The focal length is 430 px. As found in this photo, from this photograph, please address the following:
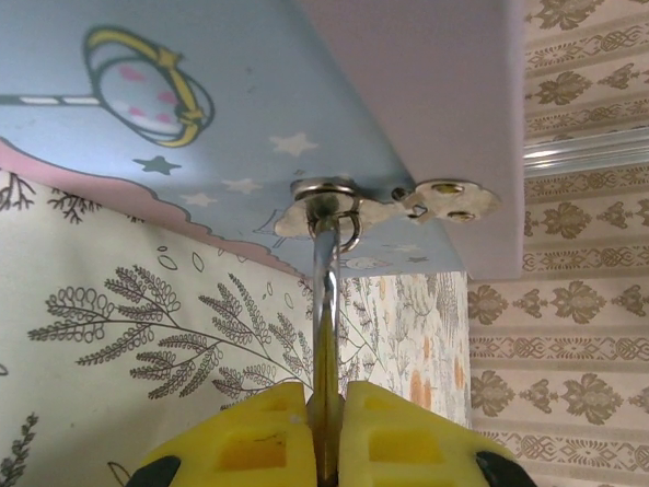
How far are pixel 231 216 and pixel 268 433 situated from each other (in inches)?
1.69

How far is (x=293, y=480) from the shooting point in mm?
57

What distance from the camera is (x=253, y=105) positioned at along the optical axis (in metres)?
0.052

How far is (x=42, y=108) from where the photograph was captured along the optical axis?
52 millimetres

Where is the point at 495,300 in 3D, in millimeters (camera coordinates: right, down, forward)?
(282, 94, 704)

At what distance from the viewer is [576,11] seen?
52.0 cm

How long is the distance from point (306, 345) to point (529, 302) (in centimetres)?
62.3

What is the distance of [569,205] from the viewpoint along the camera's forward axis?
718 millimetres

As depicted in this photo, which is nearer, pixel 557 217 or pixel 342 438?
pixel 342 438

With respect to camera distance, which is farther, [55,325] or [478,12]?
[55,325]

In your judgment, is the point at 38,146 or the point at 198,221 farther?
the point at 198,221

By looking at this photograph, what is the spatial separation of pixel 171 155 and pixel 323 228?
2.9 centimetres

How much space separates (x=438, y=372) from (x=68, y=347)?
364 mm

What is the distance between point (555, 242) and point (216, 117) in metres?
0.760

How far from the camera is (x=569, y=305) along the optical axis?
2.149 feet

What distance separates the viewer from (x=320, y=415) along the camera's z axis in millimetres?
78

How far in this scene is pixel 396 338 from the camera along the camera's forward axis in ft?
0.895

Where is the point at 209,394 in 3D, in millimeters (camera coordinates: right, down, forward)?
(-29, 38, 107)

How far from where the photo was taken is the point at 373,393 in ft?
0.273

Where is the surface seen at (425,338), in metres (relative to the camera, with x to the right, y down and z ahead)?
(0.083, 0.079, 0.352)

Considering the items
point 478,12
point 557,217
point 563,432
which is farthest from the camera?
point 557,217

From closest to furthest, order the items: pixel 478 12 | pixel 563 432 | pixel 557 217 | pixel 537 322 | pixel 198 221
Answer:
pixel 478 12 < pixel 198 221 < pixel 563 432 < pixel 537 322 < pixel 557 217

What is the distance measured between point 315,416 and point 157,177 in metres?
0.051
